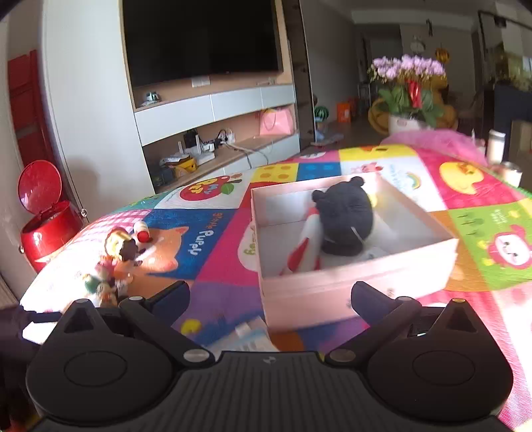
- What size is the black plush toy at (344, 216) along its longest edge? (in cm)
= 9.4
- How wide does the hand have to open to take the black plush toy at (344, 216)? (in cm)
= 6.7
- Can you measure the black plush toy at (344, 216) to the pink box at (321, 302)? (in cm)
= 12.4
